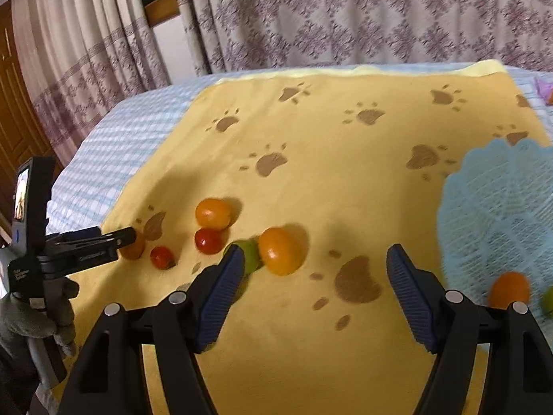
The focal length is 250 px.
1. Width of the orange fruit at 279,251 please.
Best guess: 1.3 inches.
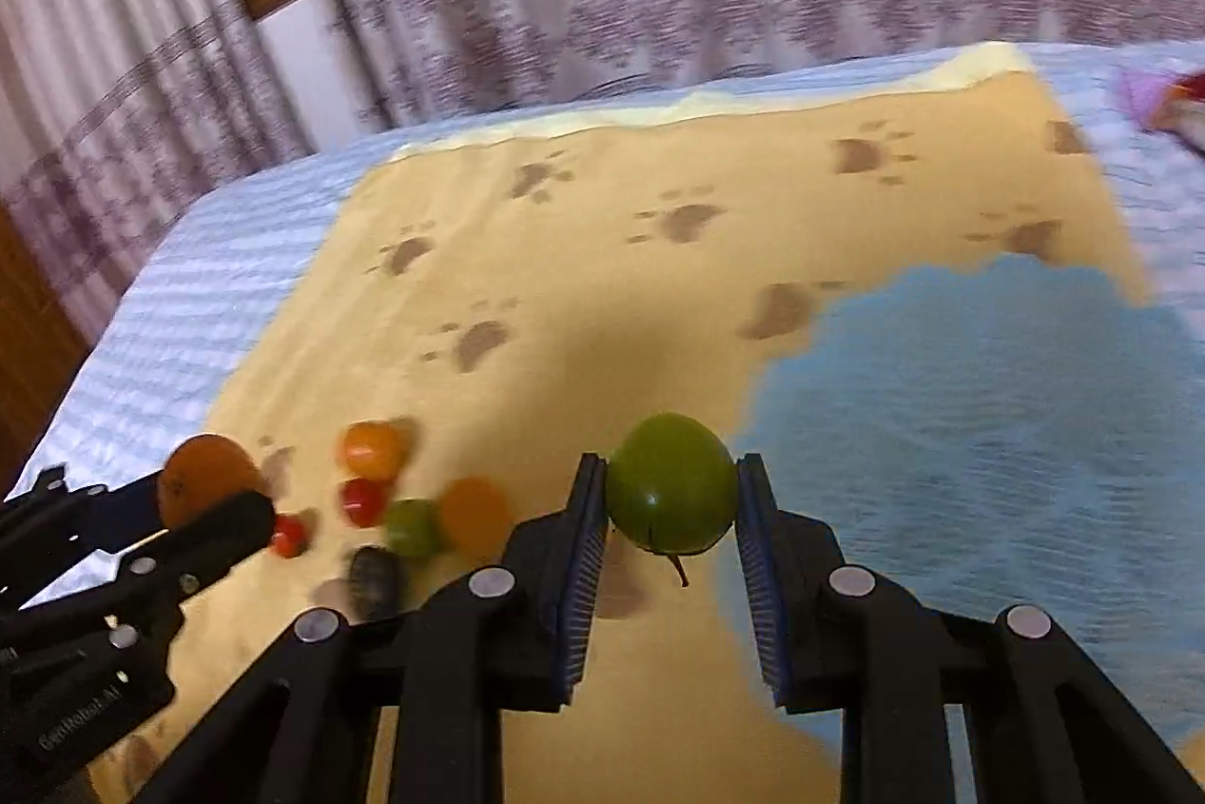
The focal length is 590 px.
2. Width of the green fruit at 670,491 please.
Best guess: 1.1 inches.
